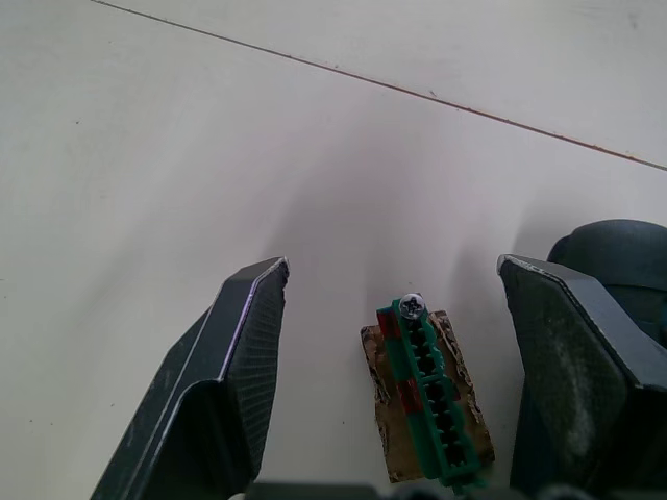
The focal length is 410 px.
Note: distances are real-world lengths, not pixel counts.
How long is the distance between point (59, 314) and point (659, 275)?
15.9 centimetres

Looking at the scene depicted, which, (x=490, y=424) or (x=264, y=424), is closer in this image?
(x=264, y=424)

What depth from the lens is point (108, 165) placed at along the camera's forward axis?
0.474ft

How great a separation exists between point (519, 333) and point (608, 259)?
28 millimetres

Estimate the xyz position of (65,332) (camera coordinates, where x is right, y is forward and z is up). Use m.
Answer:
(-0.079, 0.118, -0.025)

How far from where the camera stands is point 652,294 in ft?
0.290

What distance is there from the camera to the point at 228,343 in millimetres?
66

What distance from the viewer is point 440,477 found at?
3.54 inches

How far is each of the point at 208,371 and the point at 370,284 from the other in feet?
0.229

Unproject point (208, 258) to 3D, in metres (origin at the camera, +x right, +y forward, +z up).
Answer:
(-0.039, 0.129, -0.004)

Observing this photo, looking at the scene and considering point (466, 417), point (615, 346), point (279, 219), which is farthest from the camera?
point (279, 219)

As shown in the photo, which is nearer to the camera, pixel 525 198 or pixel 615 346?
pixel 615 346

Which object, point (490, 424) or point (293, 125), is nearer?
point (490, 424)

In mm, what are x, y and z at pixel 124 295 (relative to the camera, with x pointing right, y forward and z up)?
(-64, 123, -15)

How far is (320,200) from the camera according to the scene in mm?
139

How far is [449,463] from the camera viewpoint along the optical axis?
0.089 meters

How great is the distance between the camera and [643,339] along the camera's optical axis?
6.3 cm

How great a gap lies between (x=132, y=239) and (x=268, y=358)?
0.245 ft

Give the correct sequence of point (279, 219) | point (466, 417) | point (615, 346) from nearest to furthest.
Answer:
1. point (615, 346)
2. point (466, 417)
3. point (279, 219)

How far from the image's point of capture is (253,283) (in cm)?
8.1

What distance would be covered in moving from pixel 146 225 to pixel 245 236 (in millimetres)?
33

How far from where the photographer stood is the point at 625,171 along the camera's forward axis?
0.142 m

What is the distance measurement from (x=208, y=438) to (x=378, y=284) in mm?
72
